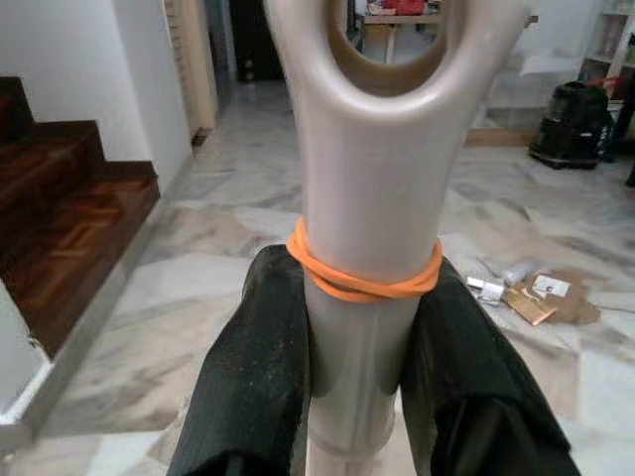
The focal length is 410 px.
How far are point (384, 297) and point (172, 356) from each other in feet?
3.68

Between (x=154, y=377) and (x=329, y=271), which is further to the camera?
(x=154, y=377)

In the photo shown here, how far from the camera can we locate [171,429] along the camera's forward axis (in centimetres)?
89.3

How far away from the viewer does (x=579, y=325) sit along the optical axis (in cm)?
114.3

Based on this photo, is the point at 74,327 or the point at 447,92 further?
the point at 74,327

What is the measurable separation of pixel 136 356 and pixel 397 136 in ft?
3.80

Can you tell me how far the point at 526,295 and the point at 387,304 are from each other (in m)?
1.32

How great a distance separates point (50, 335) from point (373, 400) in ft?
3.55

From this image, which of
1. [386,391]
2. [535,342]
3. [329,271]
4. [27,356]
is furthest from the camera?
[535,342]

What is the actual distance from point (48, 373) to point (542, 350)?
48.22 inches

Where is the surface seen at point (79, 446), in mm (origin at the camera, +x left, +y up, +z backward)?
(514, -452, -864)

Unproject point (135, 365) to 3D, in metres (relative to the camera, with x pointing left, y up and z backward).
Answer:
(0.477, -0.335, -1.043)

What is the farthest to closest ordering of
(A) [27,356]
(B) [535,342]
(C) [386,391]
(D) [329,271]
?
1. (B) [535,342]
2. (A) [27,356]
3. (C) [386,391]
4. (D) [329,271]

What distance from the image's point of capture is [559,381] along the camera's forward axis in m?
0.99

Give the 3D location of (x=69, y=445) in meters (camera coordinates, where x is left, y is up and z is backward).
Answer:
(0.536, -0.451, -0.866)

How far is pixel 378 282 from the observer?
0.199 ft

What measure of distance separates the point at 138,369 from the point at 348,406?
43.37 inches

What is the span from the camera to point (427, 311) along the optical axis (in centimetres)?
7.4

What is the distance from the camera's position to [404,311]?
0.07 metres

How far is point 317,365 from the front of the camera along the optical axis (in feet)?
0.24

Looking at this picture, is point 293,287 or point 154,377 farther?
point 154,377

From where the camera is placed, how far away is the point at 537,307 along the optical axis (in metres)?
1.18

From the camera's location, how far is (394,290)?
6.1 centimetres
